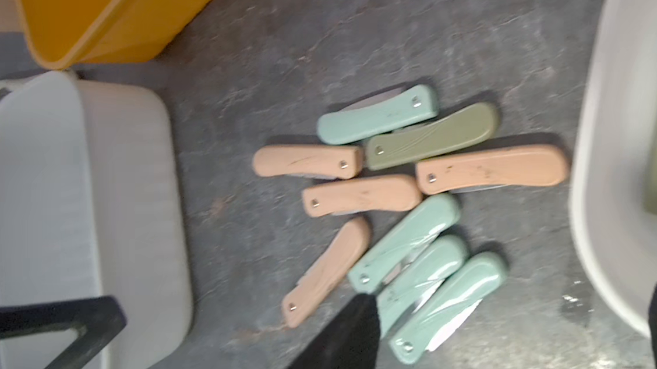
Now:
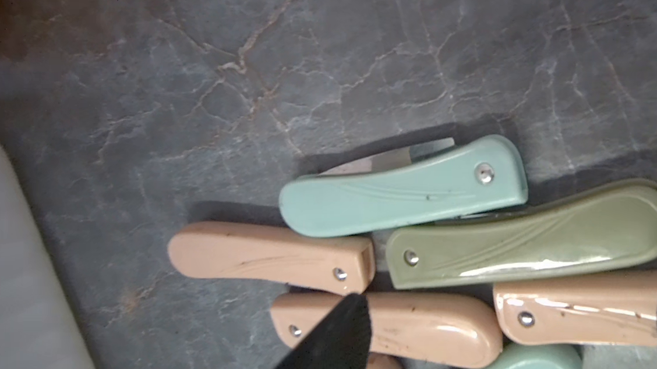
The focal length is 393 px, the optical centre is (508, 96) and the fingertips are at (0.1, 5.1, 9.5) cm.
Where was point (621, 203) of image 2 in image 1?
[472, 109]
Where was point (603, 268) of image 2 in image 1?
[465, 146]
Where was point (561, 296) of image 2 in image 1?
[446, 162]
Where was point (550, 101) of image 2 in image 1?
[449, 68]
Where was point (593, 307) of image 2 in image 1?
[460, 166]
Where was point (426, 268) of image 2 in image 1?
[385, 155]
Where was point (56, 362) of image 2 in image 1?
[169, 242]
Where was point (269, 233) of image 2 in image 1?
[309, 146]
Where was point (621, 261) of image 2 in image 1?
[472, 140]
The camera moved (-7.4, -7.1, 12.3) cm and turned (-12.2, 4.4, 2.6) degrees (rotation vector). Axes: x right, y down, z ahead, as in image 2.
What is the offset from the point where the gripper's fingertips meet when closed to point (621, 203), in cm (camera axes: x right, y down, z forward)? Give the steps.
In image 1: (472, 109)
Lens distortion: small
Without the rotation = (472, 109) rotated by (12.2, -4.4, -2.6) degrees = (439, 27)
Parallax in x = 439 - 621 = -182 px
Pixels from centre = 439 - 508 = -69 px
Depth = (focal length * move right - pixels from centre * move ahead) / parallax = (393 * (-7.4) - (-69) * 12.3) / (-182) = (-2908.2 - (-848.7)) / (-182) = -2059.5 / (-182) = 11.3 cm
Right of the camera ~ 3.3 cm
Down from the camera ~ 2.9 cm
Offset = (right, down, depth) - fingertips = (3.3, 2.9, 11.3) - (0.1, 5.1, 9.5) = (3.2, -2.2, 1.8) cm
Is that point where the fingertips would close? no
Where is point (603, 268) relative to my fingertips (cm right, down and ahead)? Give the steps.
In image 1: (465, 146)
Lens distortion: small
Without the rotation = (465, 146) rotated by (12.2, -4.4, -2.6) degrees = (435, 65)
Parallax in y = 65 - 268 = -203 px
Pixels from centre = 65 - 96 = -31 px
Depth = (focal length * move down - pixels from centre * move ahead) / parallax = (393 * (-7.1) - (-31) * 12.3) / (-203) = (-2790.3 - (-381.3)) / (-203) = -2409 / (-203) = 11.9 cm
Right of the camera ~ 2.9 cm
Down from the camera ~ 4.9 cm
Offset = (right, down, depth) - fingertips = (2.9, 4.9, 11.9) - (0.1, 5.1, 9.5) = (2.8, -0.2, 2.4) cm
Is that point where the fingertips would close? no
